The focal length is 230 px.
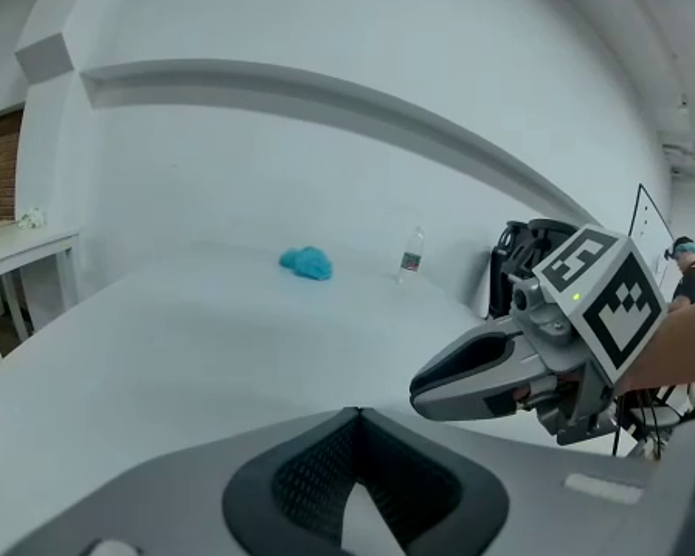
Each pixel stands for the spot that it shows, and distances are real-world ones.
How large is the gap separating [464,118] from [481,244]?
658 millimetres

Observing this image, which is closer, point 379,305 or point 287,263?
point 379,305

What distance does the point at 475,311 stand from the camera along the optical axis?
1346 mm

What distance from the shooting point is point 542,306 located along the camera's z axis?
0.143 metres

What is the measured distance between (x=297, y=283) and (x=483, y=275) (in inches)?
44.74

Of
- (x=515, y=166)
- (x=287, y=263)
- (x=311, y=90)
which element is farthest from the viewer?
(x=515, y=166)

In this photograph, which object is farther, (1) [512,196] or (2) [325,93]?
(1) [512,196]

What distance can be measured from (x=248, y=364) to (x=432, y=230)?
1.066 meters

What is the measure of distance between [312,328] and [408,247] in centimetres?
55.5

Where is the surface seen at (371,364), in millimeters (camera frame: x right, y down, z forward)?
(38, 136, 351)

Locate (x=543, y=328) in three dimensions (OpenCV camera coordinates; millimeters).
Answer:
(134, 32, 128)

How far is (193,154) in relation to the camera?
0.859 meters

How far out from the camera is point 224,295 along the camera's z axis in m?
0.457

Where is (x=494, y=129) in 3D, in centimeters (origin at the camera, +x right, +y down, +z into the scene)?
(67.1, -70.8, 89.9)

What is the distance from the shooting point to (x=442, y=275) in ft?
3.983

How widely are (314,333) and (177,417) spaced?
0.254 m

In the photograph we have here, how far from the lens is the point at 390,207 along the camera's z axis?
1059mm

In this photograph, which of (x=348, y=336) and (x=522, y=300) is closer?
(x=522, y=300)

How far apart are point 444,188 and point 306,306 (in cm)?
94.9

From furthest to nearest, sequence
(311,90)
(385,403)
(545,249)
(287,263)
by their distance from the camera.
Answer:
1. (311,90)
2. (287,263)
3. (545,249)
4. (385,403)

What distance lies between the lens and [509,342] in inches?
5.97

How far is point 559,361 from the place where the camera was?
0.108 metres

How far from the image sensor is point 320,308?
510 mm
